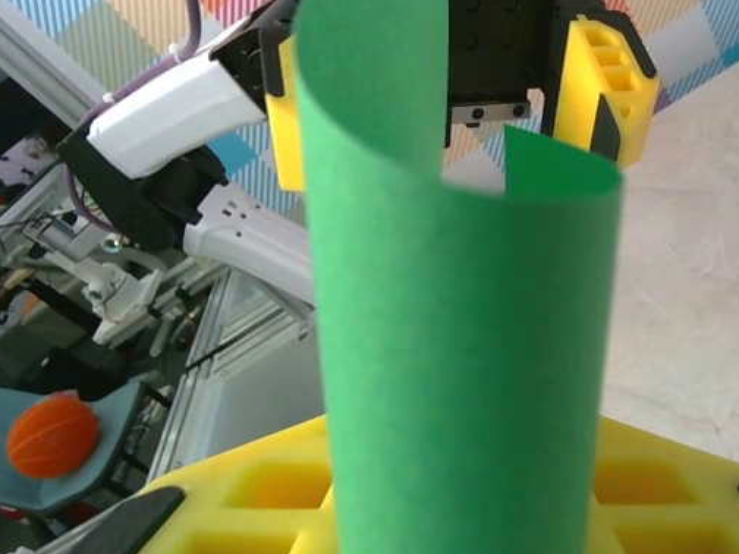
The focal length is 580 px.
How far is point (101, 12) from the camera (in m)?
0.683
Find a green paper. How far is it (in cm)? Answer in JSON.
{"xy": [465, 299], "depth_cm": 4.1}
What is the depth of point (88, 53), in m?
0.704
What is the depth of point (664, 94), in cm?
83.1
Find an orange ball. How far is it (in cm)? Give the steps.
Pixel: (54, 434)
Edges: (26, 412), (80, 466)
Apparent size = √((80 − 26)² + (466 − 412)²) = 76 px
True size ≈ 23.4 cm
Depth = focal length × true size / apparent size = 580 × 23.4 / 76 = 178.6 cm
